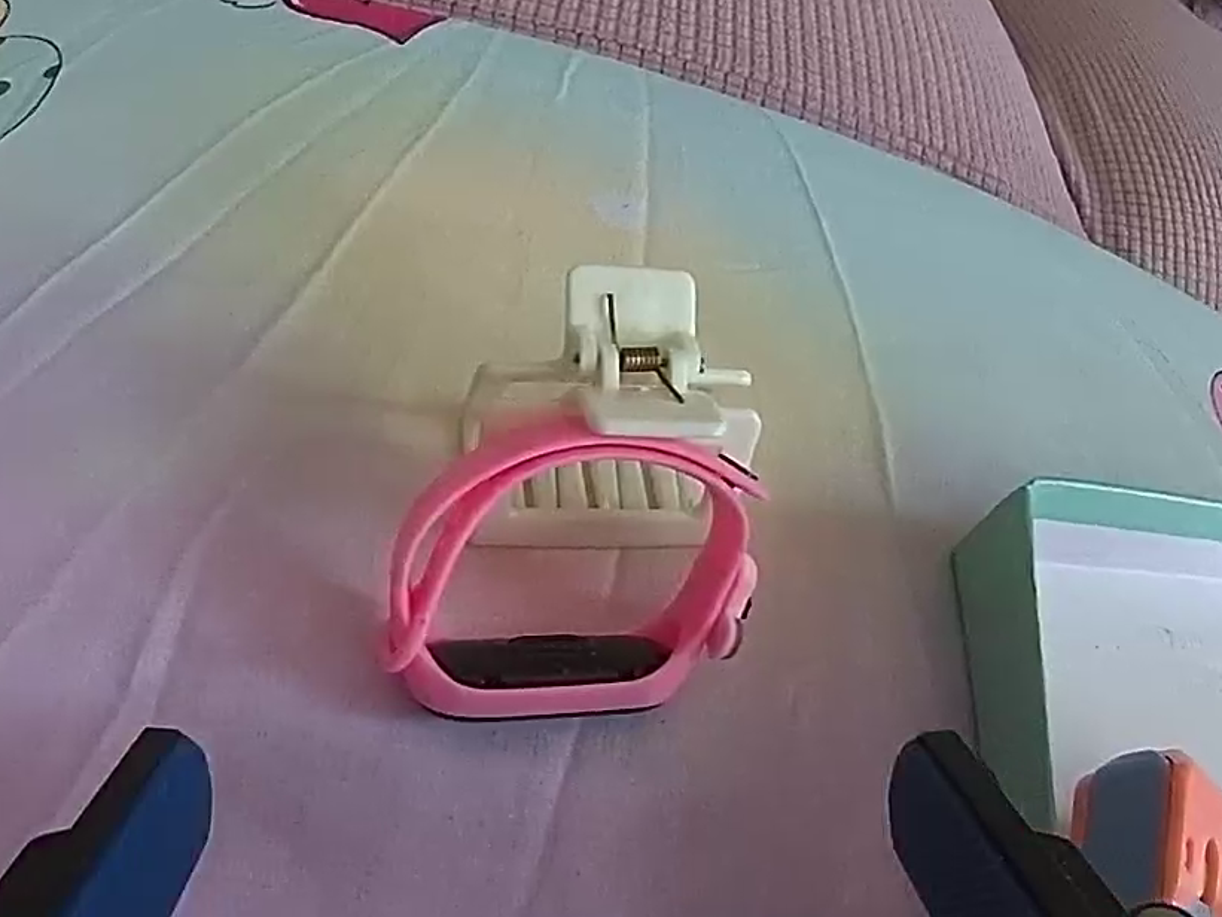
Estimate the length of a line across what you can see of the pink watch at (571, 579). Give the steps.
Actual size ≈ 4.8 cm
Endpoints: (560, 714), (585, 424)
Size in pixels = sqrt((585 - 560)^2 + (714 - 424)^2) = 291 px
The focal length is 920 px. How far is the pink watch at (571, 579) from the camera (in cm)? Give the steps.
Depth = focal length * actual size / size in pixels = 920 * 4.8 / 291 = 15.2 cm
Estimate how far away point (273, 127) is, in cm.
21.7
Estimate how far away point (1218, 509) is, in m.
0.174
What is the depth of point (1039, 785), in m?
0.139
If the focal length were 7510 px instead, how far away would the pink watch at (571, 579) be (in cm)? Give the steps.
Depth = focal length * actual size / size in pixels = 7510 * 4.8 / 291 = 123.9 cm
